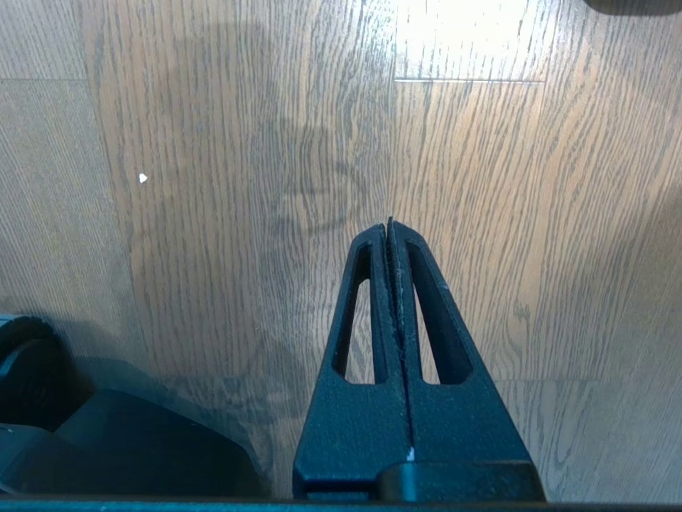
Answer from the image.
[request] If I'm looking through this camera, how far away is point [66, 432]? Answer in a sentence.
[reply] The depth is 39.3 cm.
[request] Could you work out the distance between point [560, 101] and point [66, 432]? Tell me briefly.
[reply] Somewhere around 50.8 cm.
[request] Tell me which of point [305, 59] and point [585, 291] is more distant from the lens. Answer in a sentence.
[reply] Point [585, 291] lies farther out.
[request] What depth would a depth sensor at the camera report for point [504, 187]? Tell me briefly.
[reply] Depth: 41.6 cm.
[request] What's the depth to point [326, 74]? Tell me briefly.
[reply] Maybe 37.8 cm.
